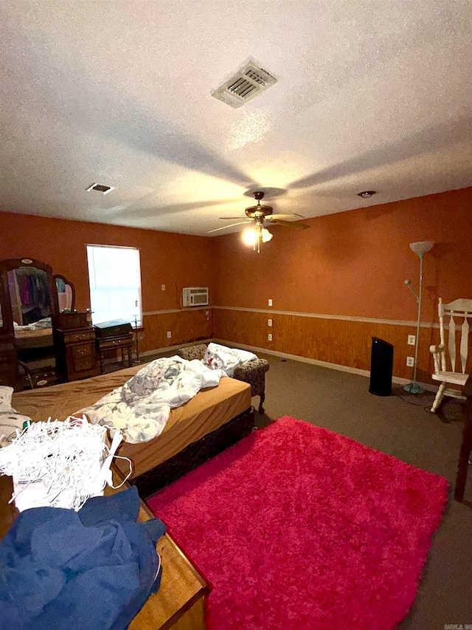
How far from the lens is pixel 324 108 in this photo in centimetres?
162

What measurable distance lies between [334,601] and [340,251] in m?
3.83

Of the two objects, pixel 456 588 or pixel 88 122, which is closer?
pixel 456 588

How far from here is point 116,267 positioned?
4.87 meters

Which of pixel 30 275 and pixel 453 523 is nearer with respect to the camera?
pixel 453 523

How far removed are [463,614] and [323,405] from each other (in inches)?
78.0

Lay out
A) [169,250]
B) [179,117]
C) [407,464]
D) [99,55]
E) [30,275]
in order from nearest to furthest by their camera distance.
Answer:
[99,55] < [179,117] < [407,464] < [30,275] < [169,250]

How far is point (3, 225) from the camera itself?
365 centimetres

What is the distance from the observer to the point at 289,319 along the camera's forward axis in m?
4.94

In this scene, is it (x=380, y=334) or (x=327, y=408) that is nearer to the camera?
(x=327, y=408)

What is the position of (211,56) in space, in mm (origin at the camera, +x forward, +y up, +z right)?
(1244, 1134, -109)

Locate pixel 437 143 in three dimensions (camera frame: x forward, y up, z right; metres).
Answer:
(2.06, 1.25, 1.47)

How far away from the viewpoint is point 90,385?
2.56m

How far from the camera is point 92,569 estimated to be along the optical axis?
26.7 inches

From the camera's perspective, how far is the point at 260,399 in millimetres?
3025

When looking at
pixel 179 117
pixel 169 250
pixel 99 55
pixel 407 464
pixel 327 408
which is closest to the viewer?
pixel 99 55

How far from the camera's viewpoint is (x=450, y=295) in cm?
333

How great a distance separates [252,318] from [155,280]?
6.53ft

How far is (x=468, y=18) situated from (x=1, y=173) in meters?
3.20

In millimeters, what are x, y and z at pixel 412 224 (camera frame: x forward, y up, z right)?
(3523, 1120, 2198)

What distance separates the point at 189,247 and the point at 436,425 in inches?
190

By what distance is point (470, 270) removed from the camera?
10.3ft

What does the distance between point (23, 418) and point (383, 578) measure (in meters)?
2.13
